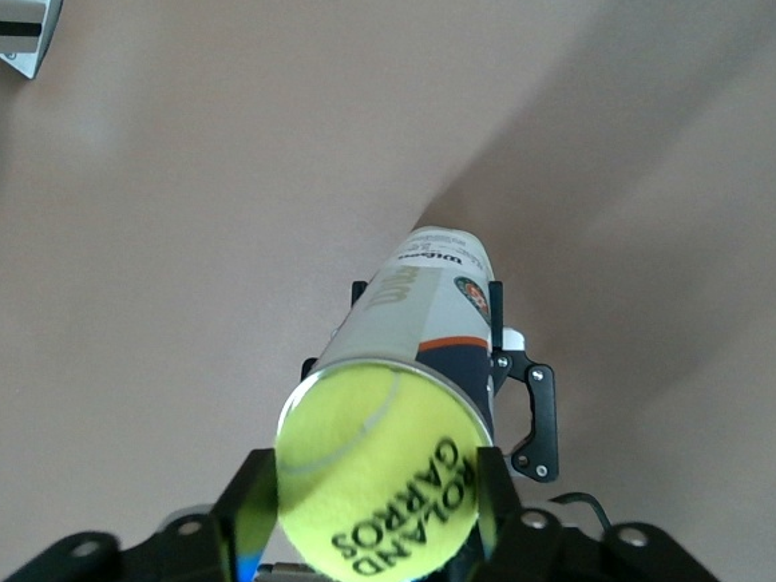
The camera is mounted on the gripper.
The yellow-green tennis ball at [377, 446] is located 2.7cm from the end effector's fingertips.
